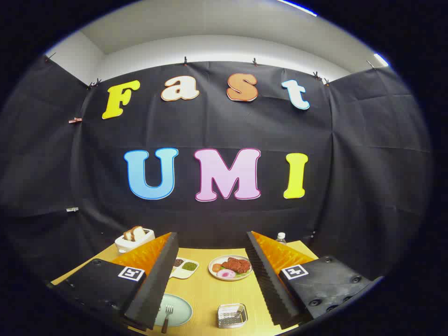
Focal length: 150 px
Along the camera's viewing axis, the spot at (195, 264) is 57.2 cm out.
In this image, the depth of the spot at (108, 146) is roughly 74.2 cm.
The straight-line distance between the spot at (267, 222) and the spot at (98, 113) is 140.3 cm.
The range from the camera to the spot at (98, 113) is 72.1 cm.
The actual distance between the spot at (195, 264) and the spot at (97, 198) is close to 78.5 cm.
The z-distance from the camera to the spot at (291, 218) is 87.4 cm.
